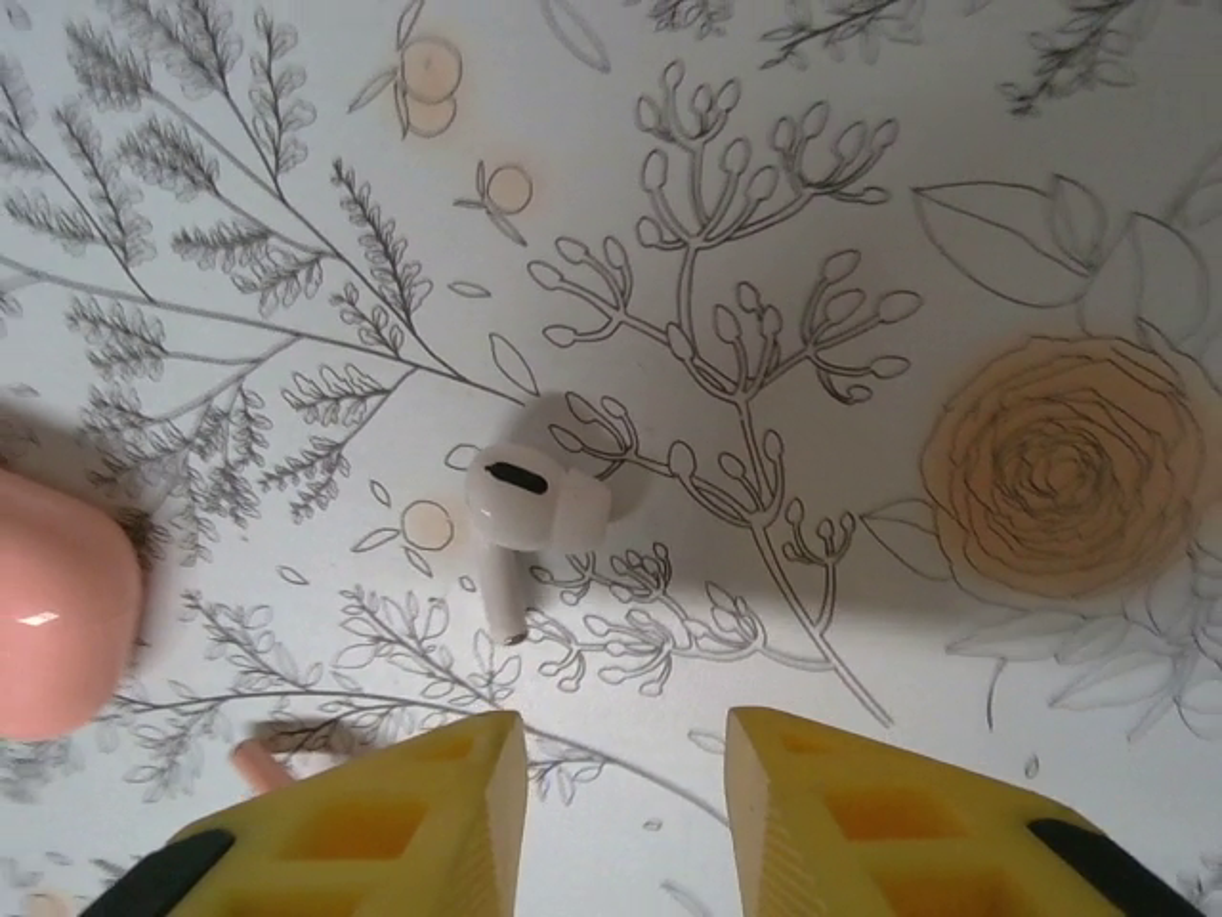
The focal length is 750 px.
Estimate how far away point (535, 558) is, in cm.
12.2
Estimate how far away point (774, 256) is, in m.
0.105
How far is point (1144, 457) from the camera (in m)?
0.103
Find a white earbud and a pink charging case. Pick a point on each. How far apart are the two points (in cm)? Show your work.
White earbud: pixel (526, 501), depth ~ 11.2 cm
Pink charging case: pixel (58, 602), depth ~ 11.7 cm
Difference in the image plane ~ 7.7 cm
Depth difference = 11.7 - 11.2 = 0.5 cm
Distance = sqrt(difference in the image plane**2 + depth difference**2) = sqrt(7.7**2 + 0.5**2) = 7.7 cm
